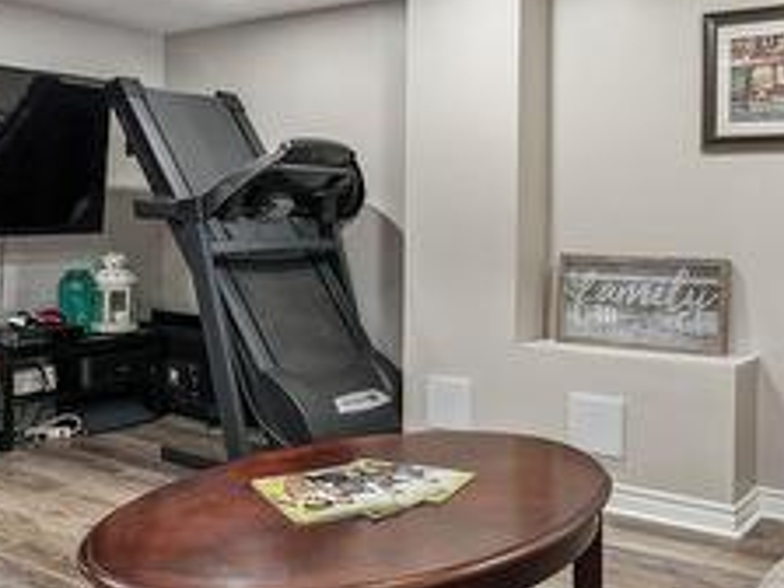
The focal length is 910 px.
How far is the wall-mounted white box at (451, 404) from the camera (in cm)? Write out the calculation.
Edge pixels: (448, 374), (448, 429)
True span: about 23.9 cm
Span in the image = 429 - 374 = 55 px
Distance = focal length * true span / span in the image = 910 * 23.9 / 55 = 395.4 cm
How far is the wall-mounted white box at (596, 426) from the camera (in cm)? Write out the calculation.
Edge pixels: (596, 393), (596, 456)
True span: about 25.1 cm
Span in the image = 456 - 393 = 63 px
Distance = focal length * true span / span in the image = 910 * 25.1 / 63 = 362.6 cm
